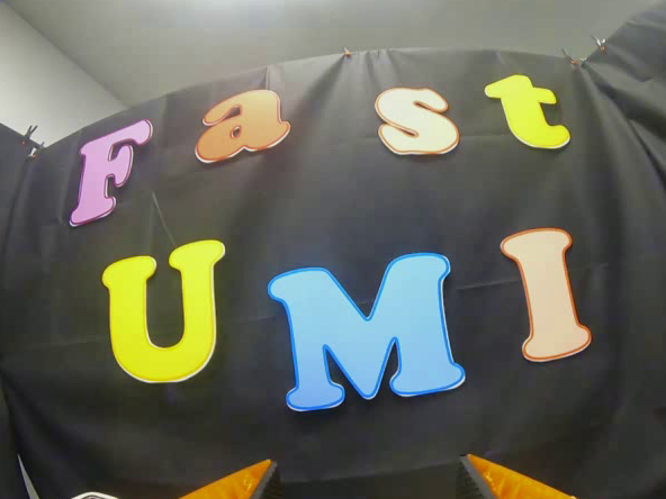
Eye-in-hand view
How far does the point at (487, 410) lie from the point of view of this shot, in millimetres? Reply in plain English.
Close to 528 millimeters.

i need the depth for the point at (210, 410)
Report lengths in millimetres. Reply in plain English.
The point at (210, 410) sits about 580 millimeters away.

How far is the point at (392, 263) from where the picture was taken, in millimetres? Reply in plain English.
Roughly 639 millimeters from the viewpoint.

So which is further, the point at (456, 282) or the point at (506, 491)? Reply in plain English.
The point at (456, 282) is further away.

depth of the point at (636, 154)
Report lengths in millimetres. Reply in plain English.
621 millimeters or so.

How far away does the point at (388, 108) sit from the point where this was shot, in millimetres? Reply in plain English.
768 millimeters.

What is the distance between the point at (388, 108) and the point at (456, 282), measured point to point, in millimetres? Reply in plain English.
It's about 476 millimeters.

